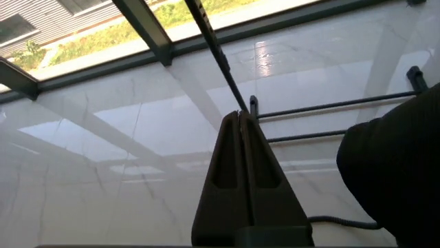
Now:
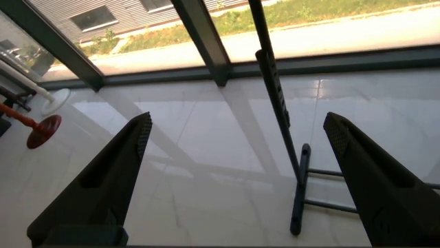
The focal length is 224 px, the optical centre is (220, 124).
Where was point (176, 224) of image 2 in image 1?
[155, 208]
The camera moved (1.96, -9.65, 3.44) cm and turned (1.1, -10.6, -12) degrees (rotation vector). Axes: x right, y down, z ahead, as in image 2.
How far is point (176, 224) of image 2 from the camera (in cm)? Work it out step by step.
Match in image 1: (155, 208)
Lens distortion: small
With the camera's turn undone = (155, 208) rotated by (-1.1, 10.6, 12) degrees = (182, 199)
Shift in y = 199 - 224 = -25 px
Pixels from centre = 199 - 124 = 75 px
Depth = (focal length × move down - pixels from centre × move ahead) / shift = (224 × (-9.65) - 75 × 3.44) / (-25) = (-2161.6 - 258) / (-25) = -2419.6 / (-25) = 96.8 cm
